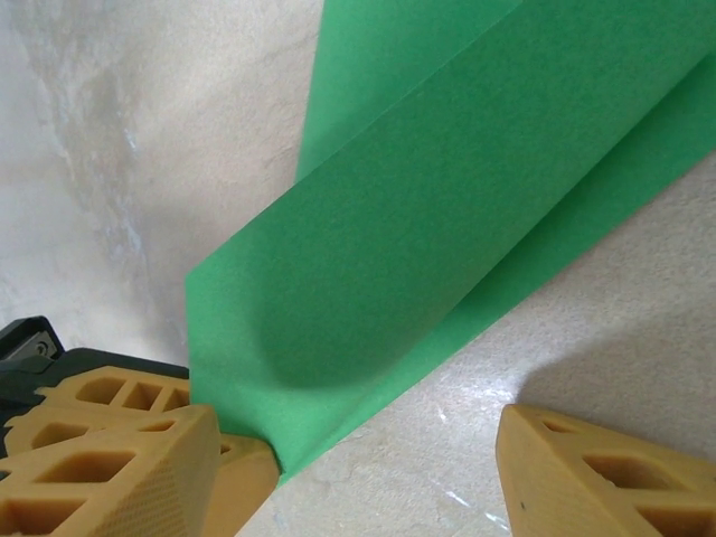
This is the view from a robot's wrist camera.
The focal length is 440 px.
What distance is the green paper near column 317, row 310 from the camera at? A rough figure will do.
0.09 m.
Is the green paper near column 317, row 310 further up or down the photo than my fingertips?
Up.
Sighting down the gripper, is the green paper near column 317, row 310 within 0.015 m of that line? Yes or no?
No.
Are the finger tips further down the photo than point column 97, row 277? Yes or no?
Yes.
